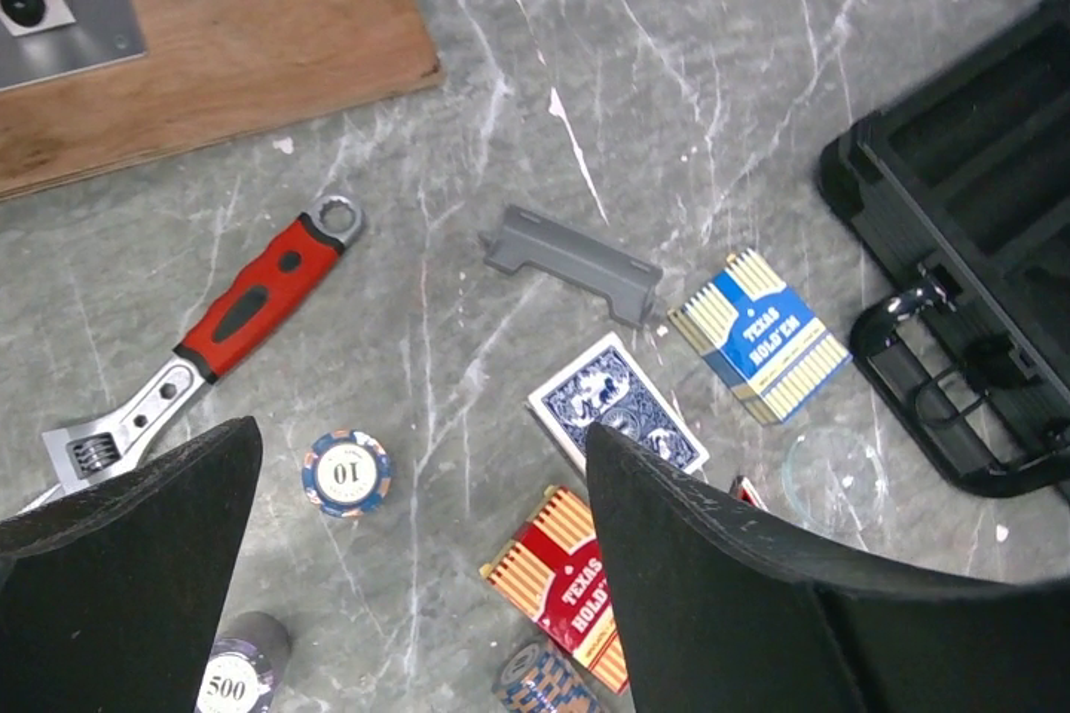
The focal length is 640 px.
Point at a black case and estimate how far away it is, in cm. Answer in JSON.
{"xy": [948, 174], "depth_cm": 39.3}
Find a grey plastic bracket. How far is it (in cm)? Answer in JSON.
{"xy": [532, 241], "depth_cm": 39.0}
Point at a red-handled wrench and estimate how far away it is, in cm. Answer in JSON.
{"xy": [98, 446], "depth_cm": 33.5}
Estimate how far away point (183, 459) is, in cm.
11.3
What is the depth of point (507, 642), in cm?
34.7
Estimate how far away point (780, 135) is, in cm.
43.7
